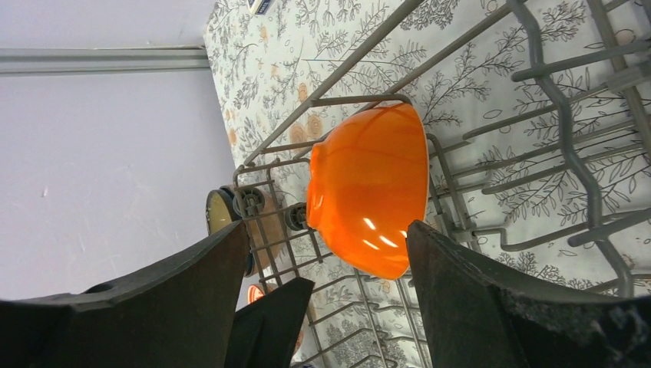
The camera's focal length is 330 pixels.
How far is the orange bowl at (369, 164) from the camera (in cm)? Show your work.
True size ≈ 9.5 cm
Edges: (363, 270), (371, 109)
Size in pixels = √((371 - 363)² + (270 - 109)²) = 161 px
Depth = focal length · true size / size in pixels = 330 · 9.5 / 161 = 19.5 cm
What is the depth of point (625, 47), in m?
0.139
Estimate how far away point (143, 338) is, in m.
0.067
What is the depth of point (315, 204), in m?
0.203
